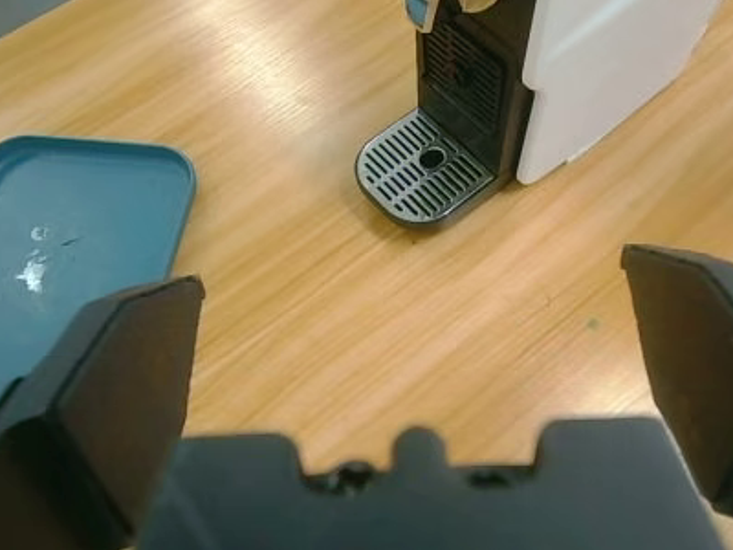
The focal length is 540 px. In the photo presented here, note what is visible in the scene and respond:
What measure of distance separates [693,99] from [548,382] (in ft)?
0.876

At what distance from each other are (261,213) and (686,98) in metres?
0.345

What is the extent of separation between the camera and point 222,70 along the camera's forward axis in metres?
0.480

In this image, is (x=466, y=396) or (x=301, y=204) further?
(x=301, y=204)

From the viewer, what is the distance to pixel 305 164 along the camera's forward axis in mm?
430

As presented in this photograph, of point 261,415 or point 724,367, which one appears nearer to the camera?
point 724,367

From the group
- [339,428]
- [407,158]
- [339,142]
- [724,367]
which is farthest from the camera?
[339,142]

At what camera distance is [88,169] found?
44.2 centimetres

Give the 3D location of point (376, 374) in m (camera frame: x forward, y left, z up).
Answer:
(0.348, -0.006, -0.065)

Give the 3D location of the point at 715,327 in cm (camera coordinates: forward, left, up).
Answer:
(8.2, -5.5, -0.8)

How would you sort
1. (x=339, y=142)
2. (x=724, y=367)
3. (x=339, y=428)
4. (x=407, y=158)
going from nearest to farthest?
(x=724, y=367) < (x=339, y=428) < (x=407, y=158) < (x=339, y=142)

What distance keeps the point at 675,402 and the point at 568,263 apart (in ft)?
0.962

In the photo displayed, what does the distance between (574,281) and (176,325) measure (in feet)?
1.023

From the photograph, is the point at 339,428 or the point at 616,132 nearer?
the point at 339,428

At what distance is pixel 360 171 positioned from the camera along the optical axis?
390 mm

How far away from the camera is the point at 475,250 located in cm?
38.2

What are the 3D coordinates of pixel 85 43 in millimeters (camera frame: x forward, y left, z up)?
(507, 242, 199)

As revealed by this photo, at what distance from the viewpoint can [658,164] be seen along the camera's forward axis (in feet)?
1.311

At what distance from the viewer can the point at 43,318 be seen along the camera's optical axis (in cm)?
38.7

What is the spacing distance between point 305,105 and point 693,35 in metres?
0.294

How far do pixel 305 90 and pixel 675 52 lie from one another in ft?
0.920

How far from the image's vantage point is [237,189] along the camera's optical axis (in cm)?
42.4

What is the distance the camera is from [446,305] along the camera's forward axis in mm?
365
